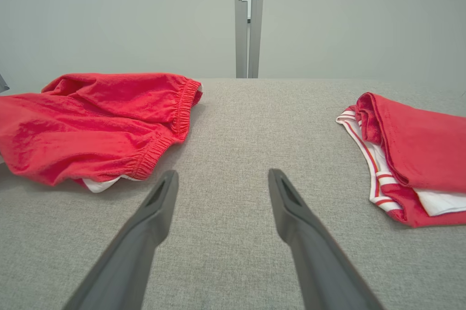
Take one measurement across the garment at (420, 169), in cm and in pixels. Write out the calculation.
Real span ≈ 15.8 cm
Opposite edges: (375, 94), (452, 223)
Span in the image = √((452 − 375)² + (223 − 94)²) = 150 px
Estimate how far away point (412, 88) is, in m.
0.396
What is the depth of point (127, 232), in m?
0.074
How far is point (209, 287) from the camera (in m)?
0.180
